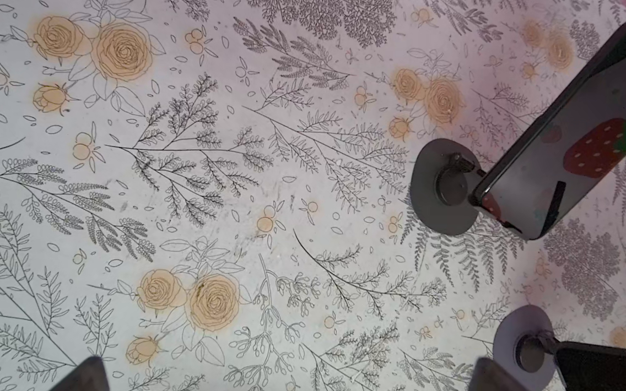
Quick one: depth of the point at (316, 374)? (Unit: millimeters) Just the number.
304
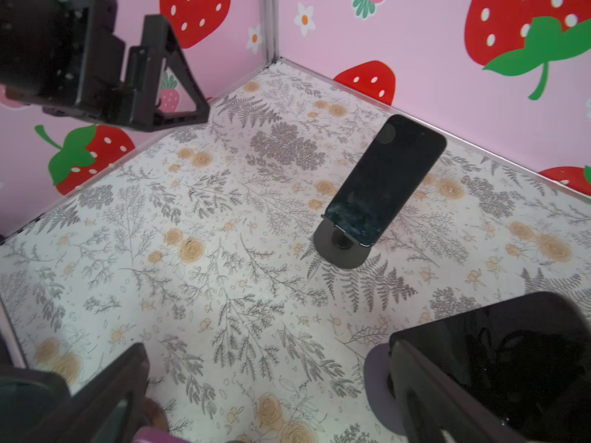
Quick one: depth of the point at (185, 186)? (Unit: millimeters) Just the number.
433
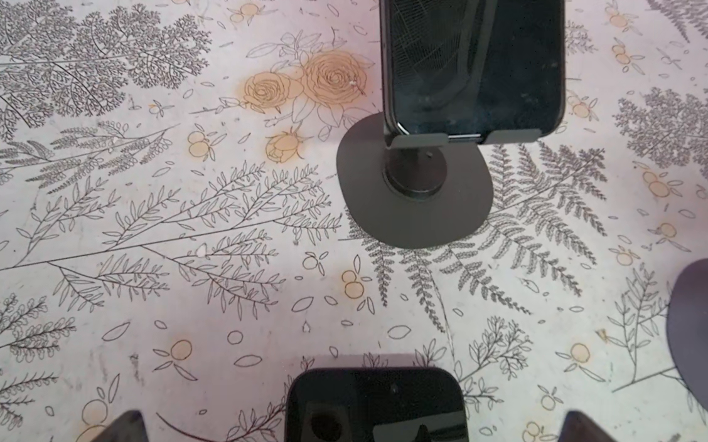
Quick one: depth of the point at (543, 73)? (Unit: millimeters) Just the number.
153
